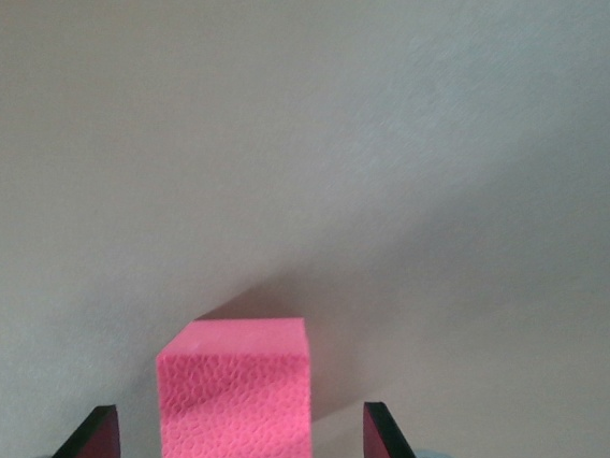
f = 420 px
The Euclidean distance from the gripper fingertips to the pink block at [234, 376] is 0.6 inches.
